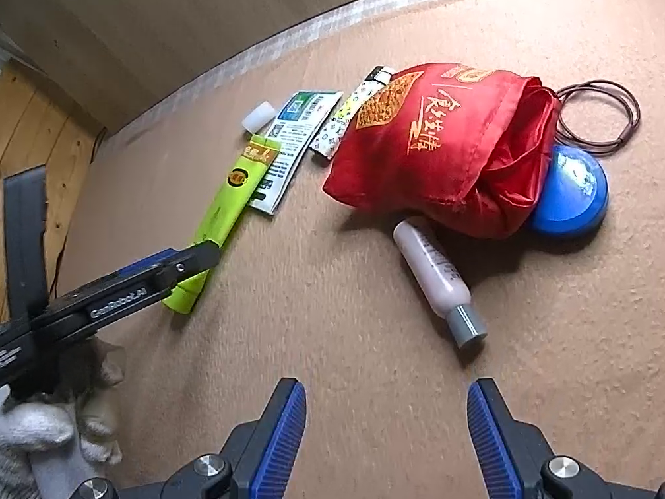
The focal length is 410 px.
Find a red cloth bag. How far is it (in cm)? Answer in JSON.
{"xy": [454, 142], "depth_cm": 17.5}
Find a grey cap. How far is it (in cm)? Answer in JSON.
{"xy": [465, 324], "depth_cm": 18.5}
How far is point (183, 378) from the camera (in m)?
0.292
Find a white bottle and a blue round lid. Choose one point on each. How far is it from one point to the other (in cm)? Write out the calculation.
White bottle: pixel (439, 279), depth: about 19.3 cm
Blue round lid: pixel (574, 195), depth: about 17.6 cm
Offset in the image plane: about 7.5 cm
Depth offset = 19.3 - 17.6 = 1.7 cm
Straight-line distance = sqrt(offset in the image plane^2 + depth offset^2) = sqrt(7.5^2 + 1.7^2) = 7.7 cm
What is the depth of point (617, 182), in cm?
18.1
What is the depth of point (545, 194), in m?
0.183
